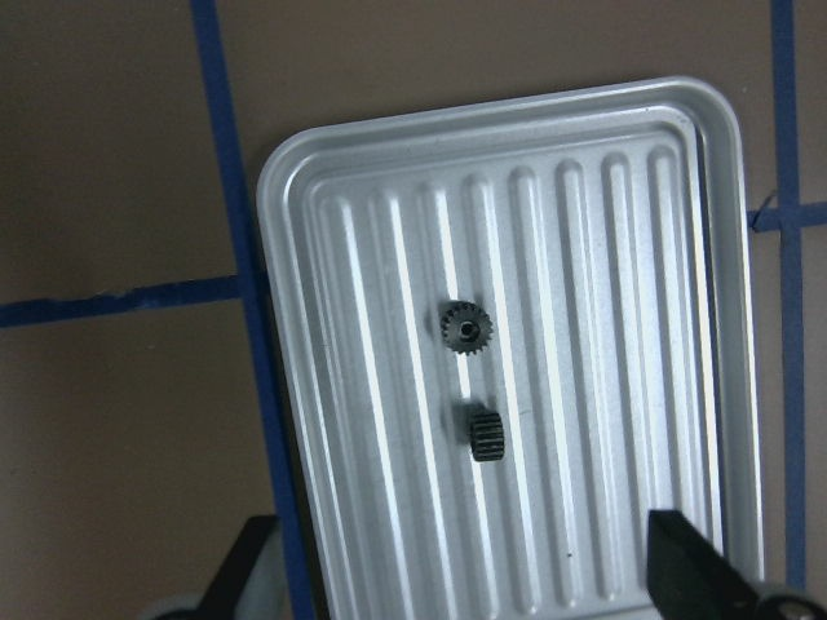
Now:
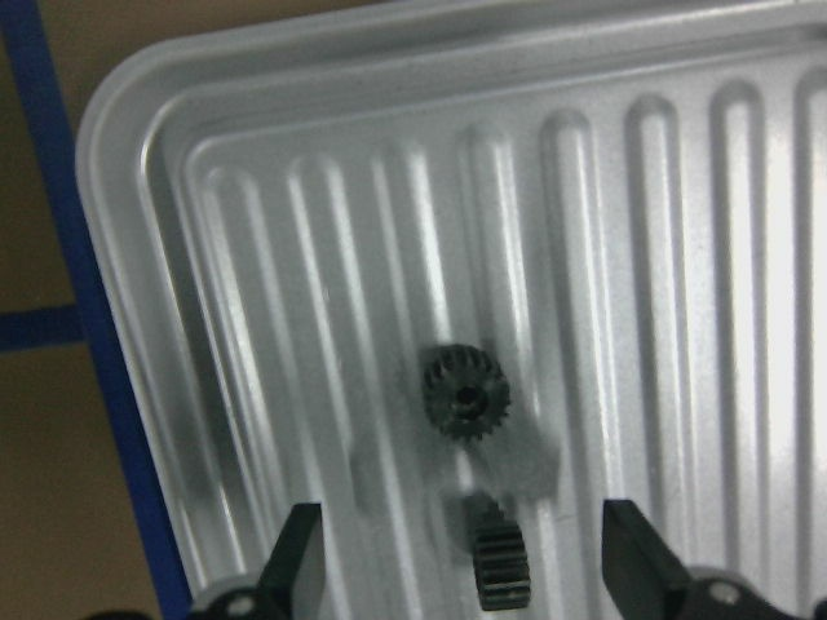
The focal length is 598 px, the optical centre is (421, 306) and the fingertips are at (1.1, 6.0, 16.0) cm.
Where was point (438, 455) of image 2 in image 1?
[449, 370]
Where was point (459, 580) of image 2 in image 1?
[460, 453]
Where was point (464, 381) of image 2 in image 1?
[466, 318]
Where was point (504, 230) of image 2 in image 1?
[488, 234]
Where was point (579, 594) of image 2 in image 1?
[534, 464]
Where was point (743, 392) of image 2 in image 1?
[628, 330]
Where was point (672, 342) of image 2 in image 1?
[586, 300]
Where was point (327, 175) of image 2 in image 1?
[390, 201]
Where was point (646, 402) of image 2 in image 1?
[572, 337]
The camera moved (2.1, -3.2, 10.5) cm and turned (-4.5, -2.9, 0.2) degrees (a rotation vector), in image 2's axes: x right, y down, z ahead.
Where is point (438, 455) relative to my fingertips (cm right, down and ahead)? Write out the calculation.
In image 1: (449, 370)
Lens distortion: small
Corrected for the turn = (449, 370) rotated by (4.5, 2.9, -0.2) degrees = (479, 323)
Shift in y = 323 - 455 = -132 px
Pixels from centre = 323 - 306 = 17 px
Depth = (focal length * move down - pixels from centre * move ahead) / shift = (598 * (-3.2) - 17 * 10.5) / (-132) = (-1913.6 - 178.5) / (-132) = -2092.1 / (-132) = 15.8 cm
Right of the camera = (x - centre x) * depth / focal length = (438 - 421) * 15.8 / 598 = 0.4 cm
Down from the camera = (y - centre y) * depth / focal length = (455 - 306) * 15.8 / 598 = 3.9 cm
From the fingertips = (right, down, depth) - fingertips = (0.4, 3.9, 15.8) - (1.1, 6.0, 16.0) = (-0.7, -2.1, -0.2) cm
Would closing now pinch that exact spot? no
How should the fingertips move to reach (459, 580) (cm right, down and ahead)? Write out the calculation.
In image 1: (460, 453)
Lens distortion: small
Corrected for the turn = (460, 453) rotated by (4.5, 2.9, -0.2) degrees = (490, 404)
Shift in y = 404 - 580 = -176 px
Pixels from centre = 404 - 306 = 98 px
Depth = (focal length * move down - pixels from centre * move ahead) / shift = (598 * (-3.2) - 98 * 10.5) / (-176) = (-1913.6 - 1029) / (-176) = -2942.6 / (-176) = 16.7 cm
Right of the camera = (x - centre x) * depth / focal length = (459 - 421) * 16.7 / 598 = 1.1 cm
Down from the camera = (y - centre y) * depth / focal length = (580 - 306) * 16.7 / 598 = 7.7 cm
From the fingertips = (right, down, depth) - fingertips = (1.1, 7.7, 16.7) - (1.1, 6.0, 16.0) = (0.0, 1.7, 0.7) cm
Would closing now pinch that exact spot? maybe
